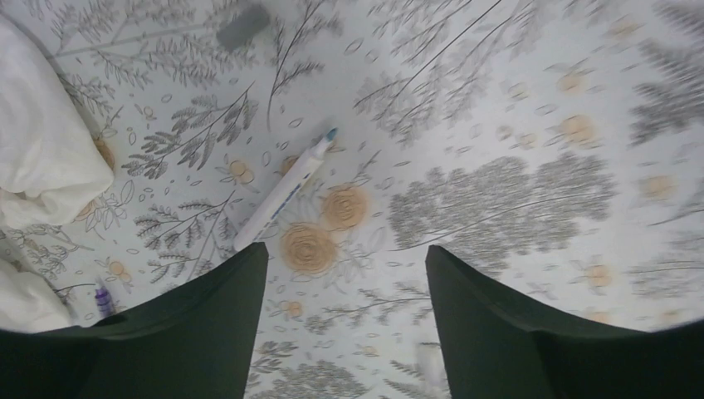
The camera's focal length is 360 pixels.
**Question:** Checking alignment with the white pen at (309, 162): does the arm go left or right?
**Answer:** Pretty sure it's left.

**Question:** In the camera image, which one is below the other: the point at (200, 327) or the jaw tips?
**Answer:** The point at (200, 327) appears below the jaw tips in the camera image.

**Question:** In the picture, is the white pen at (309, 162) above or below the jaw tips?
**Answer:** In the picture, the white pen at (309, 162) is above the jaw tips.

